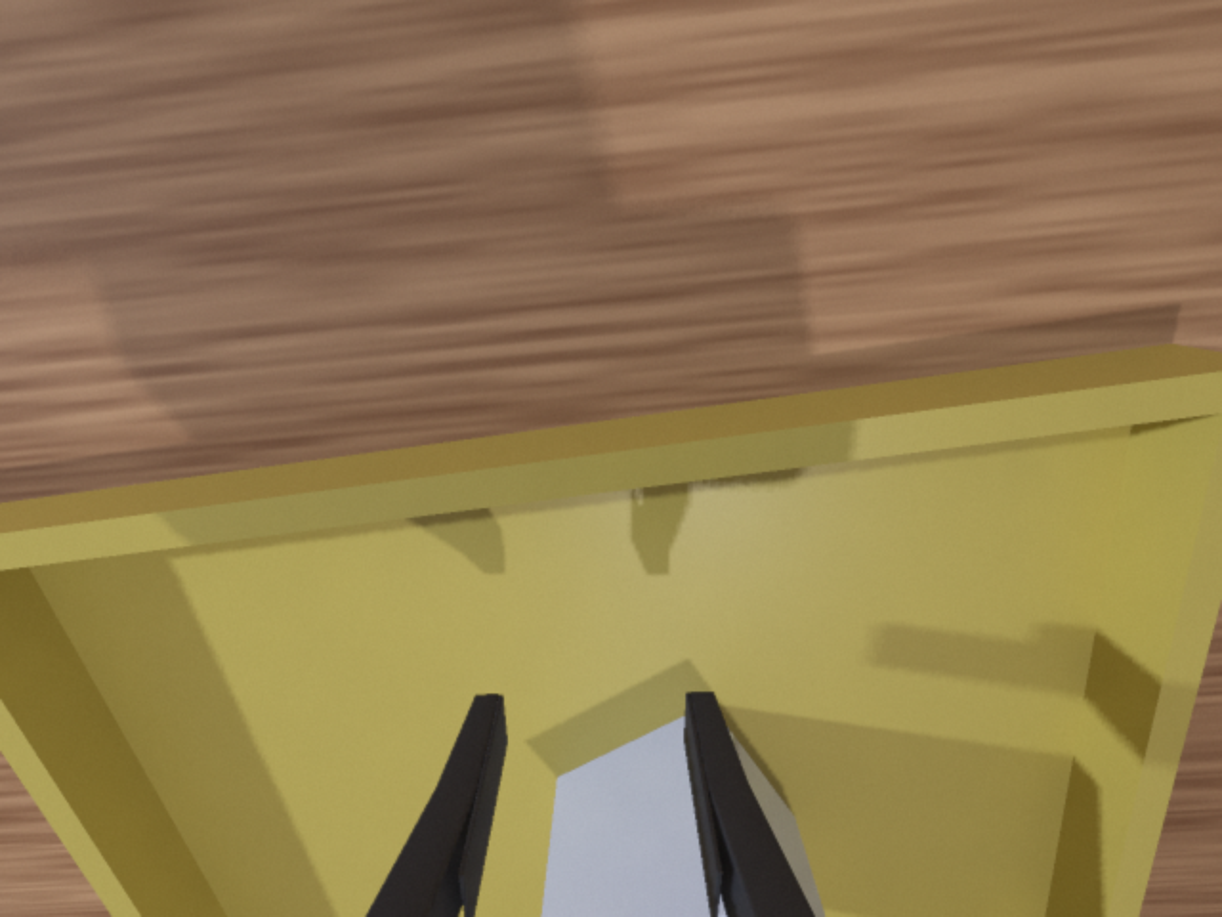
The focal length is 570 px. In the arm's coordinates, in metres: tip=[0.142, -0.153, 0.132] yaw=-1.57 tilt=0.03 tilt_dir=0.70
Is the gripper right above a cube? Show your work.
Cube: at (646, 833)
Going straight down, the gripper lands at: (601, 597)
Error right in the picture ≈ 0.010 m
Error up in the picture ≈ -0.043 m
Picture right, in the arm's axes = (cos(yaw), sin(yaw)) = (cos(-1.57), sin(-1.57)) = (0.001, -1.000)
Picture up, in the arm's axes = (-sin(yaw), cos(yaw)) = (1.000, 0.001)
Move = error right × picture right + error up × picture up = 0.010 × (0.001, -1.000) + (-0.043) × (1.000, 0.001) = (-0.043, -0.010) m
Target = tip + move = (0.142, -0.153) + (-0.043, -0.010) = (0.099, -0.163) m
Distance to move = √((-0.043)² + (-0.010)²) = 0.044 m
Lined up (within 0.02 m)? 0.044 ≥ 0.02, so no
